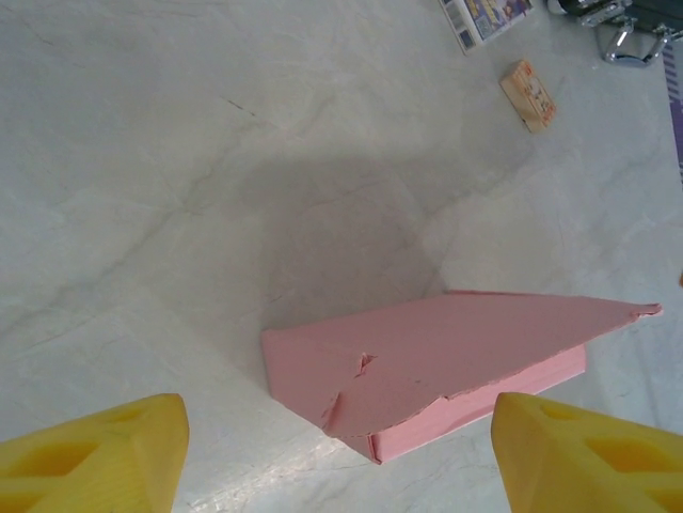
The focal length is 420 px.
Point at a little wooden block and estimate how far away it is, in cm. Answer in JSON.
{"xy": [528, 94], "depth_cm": 36.3}
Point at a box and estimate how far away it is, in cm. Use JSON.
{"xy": [448, 358], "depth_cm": 15.5}
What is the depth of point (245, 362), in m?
0.238
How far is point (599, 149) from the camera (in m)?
0.446
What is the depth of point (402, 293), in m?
0.299
